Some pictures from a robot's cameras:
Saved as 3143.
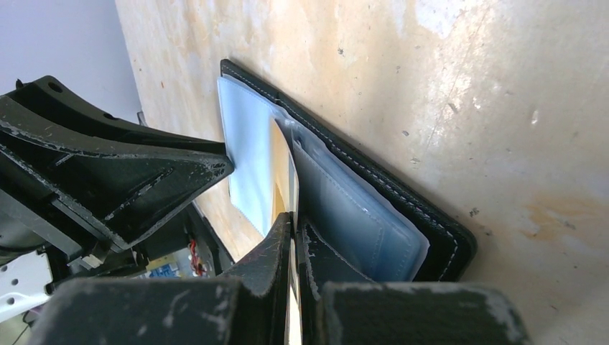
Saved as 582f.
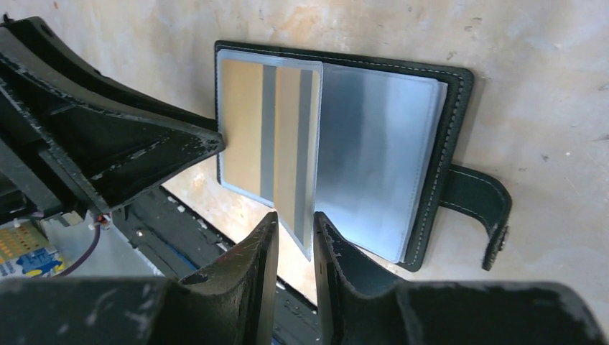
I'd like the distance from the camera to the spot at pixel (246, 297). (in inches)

2.7 inches.

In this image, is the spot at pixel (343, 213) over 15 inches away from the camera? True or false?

False.

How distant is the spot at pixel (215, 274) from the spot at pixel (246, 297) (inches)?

0.5 inches.

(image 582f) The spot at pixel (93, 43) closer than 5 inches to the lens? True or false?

False.

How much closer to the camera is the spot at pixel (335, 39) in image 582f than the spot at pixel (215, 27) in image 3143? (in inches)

1.0 inches.

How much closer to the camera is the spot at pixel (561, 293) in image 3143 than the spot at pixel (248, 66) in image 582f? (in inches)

4.5 inches.

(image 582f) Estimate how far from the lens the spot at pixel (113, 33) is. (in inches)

11.1 inches.

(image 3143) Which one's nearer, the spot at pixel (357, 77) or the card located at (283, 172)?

The spot at pixel (357, 77).

